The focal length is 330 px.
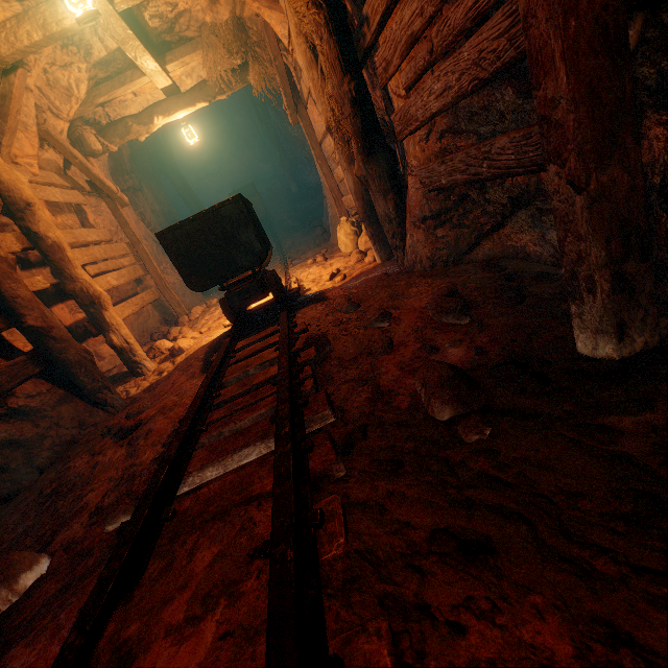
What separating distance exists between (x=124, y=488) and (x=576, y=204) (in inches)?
121

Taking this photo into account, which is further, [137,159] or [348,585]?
[137,159]

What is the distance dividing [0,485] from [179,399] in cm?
185

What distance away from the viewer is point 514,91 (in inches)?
88.4

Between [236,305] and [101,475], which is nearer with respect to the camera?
[101,475]

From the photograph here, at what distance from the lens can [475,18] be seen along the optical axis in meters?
1.78

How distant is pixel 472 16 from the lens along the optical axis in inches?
70.5

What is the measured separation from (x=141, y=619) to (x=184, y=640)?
0.75 feet

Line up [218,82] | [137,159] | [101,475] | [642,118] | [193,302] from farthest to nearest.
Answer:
1. [137,159]
2. [193,302]
3. [218,82]
4. [101,475]
5. [642,118]

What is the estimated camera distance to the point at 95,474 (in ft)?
8.80

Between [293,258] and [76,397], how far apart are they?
24.6 ft

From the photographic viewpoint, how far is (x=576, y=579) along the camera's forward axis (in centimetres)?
88

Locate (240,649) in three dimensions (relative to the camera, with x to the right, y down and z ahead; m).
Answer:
(-0.25, 0.85, 0.90)

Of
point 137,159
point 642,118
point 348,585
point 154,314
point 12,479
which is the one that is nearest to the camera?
point 348,585

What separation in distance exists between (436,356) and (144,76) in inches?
273

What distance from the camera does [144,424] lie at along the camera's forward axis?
2.85 m

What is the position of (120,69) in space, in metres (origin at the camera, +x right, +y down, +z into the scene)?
(-3.65, -4.52, 5.71)

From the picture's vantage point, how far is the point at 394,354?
8.23 ft

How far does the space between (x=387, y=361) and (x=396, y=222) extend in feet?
6.44

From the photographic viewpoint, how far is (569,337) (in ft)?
6.01

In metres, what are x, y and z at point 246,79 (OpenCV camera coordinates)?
(-1.69, -4.92, 6.47)

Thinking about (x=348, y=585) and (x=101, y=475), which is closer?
(x=348, y=585)

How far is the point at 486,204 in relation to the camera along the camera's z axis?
2939mm
